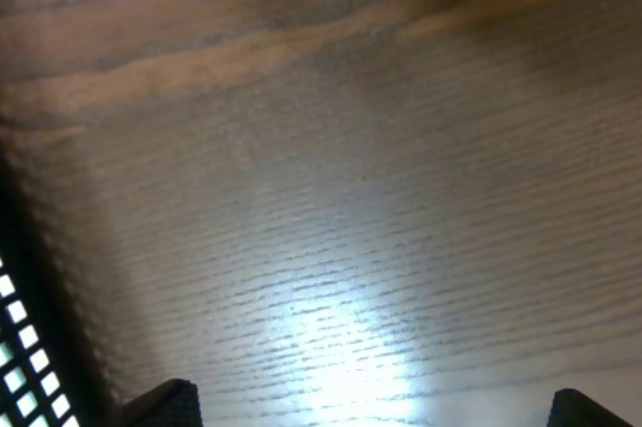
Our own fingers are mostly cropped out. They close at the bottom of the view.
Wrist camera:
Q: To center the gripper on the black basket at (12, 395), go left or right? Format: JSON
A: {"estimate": "left"}
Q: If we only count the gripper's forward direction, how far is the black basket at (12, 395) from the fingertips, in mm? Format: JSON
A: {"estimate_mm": 72}
